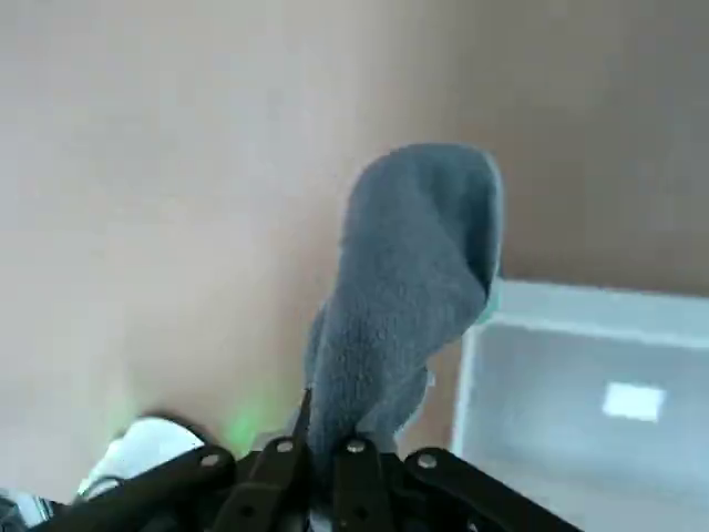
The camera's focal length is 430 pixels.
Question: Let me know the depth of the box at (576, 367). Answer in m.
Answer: 0.396

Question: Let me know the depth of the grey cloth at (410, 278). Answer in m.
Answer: 0.137

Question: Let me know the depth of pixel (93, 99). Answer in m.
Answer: 0.409

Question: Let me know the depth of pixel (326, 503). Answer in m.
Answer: 0.114

